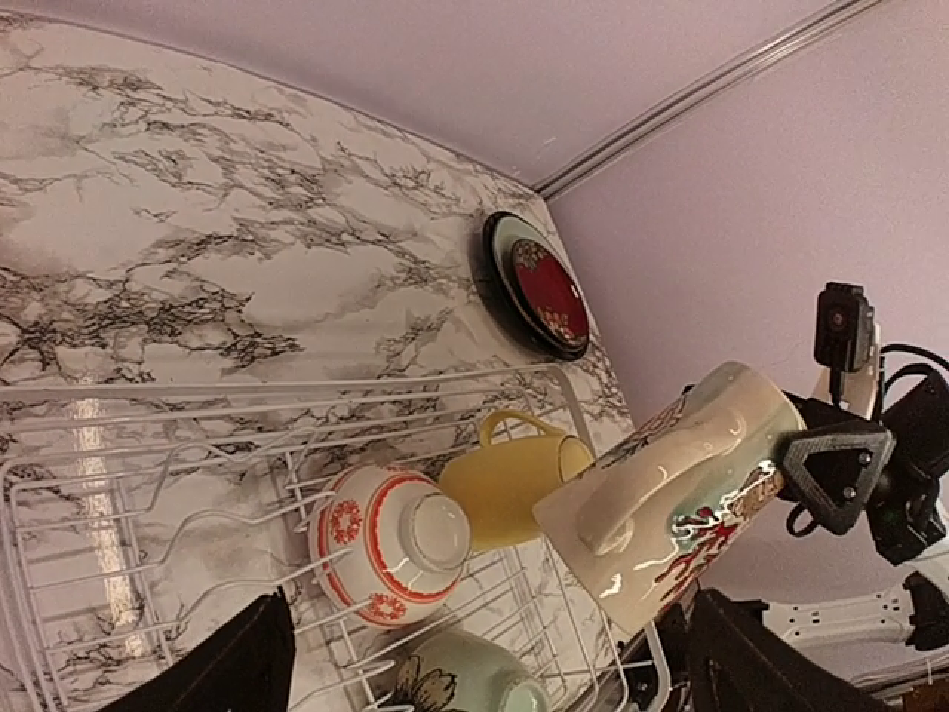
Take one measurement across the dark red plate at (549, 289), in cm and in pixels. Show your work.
True span ≈ 16.6 cm
Edge pixels: (513, 245), (586, 342)
Span in pixels = √((586 - 513)² + (342 - 245)²) = 121 px
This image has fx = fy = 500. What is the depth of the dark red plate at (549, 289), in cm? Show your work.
Depth = focal length · true span / span in pixels = 500 · 16.6 / 121 = 68.6 cm
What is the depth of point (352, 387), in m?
0.38
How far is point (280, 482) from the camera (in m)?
0.31
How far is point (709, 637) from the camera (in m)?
0.08
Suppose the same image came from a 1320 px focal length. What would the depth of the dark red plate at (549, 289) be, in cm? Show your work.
Depth = focal length · true span / span in pixels = 1320 · 16.6 / 121 = 181.1 cm
